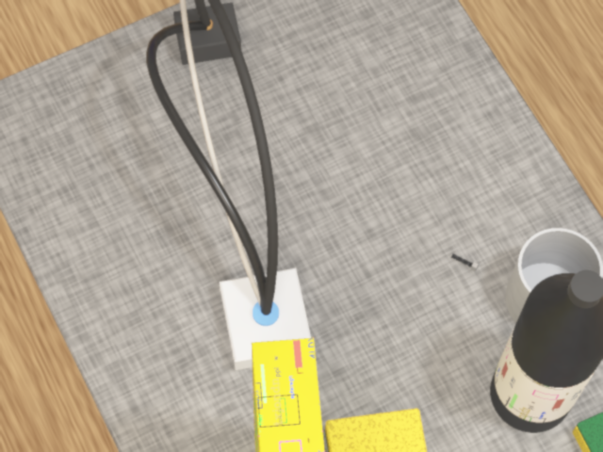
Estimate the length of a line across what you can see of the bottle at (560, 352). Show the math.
Real size ≈ 8.6 cm
Opposite edges: (512, 331), (595, 368)
Size in pixels = √((595 − 512)² + (368 − 331)²) = 91 px
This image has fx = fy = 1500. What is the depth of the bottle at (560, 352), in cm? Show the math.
Depth = focal length × real size ÷ size in pixels = 1500 × 8.6 ÷ 91 = 141.8 cm
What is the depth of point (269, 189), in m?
1.48
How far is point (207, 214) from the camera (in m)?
1.67
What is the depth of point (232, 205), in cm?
152.2
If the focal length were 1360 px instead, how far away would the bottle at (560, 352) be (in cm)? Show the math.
Depth = focal length × real size ÷ size in pixels = 1360 × 8.6 ÷ 91 = 128.5 cm
